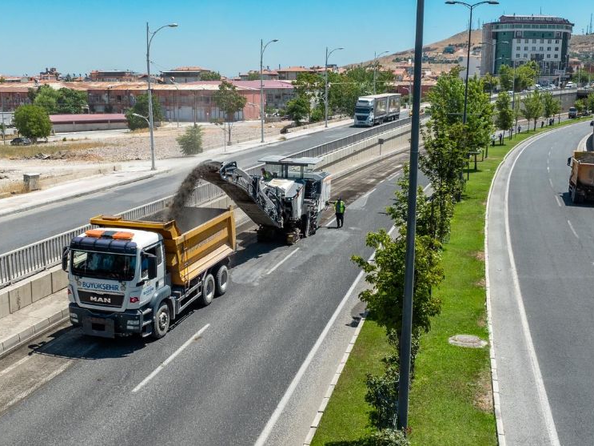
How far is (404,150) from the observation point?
65583 millimetres

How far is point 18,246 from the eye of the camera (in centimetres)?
2556

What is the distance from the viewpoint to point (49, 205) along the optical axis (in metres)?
35.2

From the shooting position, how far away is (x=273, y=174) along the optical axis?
95.9ft

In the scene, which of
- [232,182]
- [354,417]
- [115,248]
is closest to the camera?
[354,417]

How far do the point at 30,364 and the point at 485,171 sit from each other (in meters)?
41.0

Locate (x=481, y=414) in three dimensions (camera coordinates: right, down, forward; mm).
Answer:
(3725, 3854, 12773)

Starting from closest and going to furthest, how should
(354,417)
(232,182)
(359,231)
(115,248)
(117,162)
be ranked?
(354,417) < (115,248) < (232,182) < (359,231) < (117,162)

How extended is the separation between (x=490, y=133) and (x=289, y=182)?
28.3 meters

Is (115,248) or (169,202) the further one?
(169,202)

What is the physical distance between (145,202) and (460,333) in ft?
75.2

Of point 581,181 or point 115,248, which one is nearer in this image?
point 115,248

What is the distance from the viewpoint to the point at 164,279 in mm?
17306

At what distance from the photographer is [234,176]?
22.4m

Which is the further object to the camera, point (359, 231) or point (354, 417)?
point (359, 231)

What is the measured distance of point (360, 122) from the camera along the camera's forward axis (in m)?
74.8

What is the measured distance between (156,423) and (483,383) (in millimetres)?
7187

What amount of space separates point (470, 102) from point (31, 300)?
116 ft

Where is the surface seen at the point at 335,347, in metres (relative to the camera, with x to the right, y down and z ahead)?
(1.02, 3.29, 16.80)

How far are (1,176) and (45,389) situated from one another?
4666cm

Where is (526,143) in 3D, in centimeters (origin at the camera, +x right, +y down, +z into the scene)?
(2558, -883, 7061)

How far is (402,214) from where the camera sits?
2133 cm

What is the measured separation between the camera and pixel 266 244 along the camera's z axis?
2773 cm
